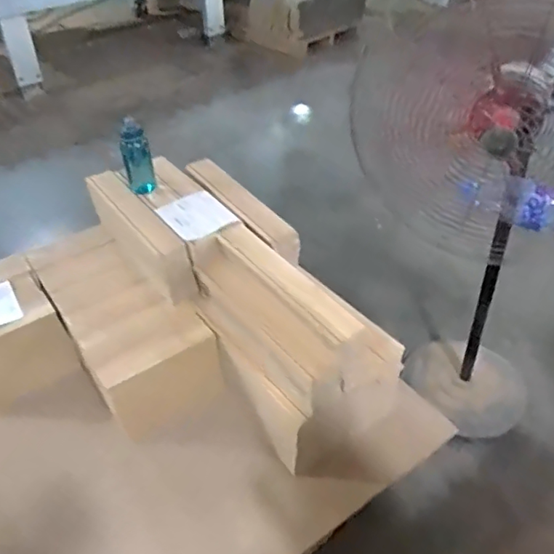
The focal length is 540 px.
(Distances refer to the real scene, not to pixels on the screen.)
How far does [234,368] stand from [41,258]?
808 mm

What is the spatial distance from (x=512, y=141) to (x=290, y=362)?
0.701m

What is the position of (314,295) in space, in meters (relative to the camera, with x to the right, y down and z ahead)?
(0.094, 0.047, 1.357)

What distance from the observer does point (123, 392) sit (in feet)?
4.743

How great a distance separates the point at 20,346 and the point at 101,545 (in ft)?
1.841

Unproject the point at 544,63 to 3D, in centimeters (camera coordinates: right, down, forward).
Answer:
(52.8, -42.1, 106.4)

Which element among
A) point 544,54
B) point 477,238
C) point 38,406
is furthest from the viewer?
point 477,238

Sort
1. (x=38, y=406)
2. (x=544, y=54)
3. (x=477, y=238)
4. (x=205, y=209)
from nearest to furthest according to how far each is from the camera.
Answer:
(x=544, y=54) → (x=38, y=406) → (x=205, y=209) → (x=477, y=238)

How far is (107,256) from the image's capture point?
183.3 centimetres

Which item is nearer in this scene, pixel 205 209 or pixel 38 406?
pixel 38 406

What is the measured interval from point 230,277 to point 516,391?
2.968 feet

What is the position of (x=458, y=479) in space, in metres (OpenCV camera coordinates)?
(0.493, 0.551, 1.469)

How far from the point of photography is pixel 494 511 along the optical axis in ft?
4.646

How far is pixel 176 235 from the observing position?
1.517 m

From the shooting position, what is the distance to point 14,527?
131.7cm

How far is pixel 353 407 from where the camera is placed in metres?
1.415

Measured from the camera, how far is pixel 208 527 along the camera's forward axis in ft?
4.305

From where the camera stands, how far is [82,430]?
4.694 ft

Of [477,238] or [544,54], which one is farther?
[477,238]

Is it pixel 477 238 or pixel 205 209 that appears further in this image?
pixel 477 238

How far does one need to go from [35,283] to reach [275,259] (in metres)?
0.735

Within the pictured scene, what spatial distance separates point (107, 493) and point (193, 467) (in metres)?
0.222

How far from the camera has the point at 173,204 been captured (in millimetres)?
1648
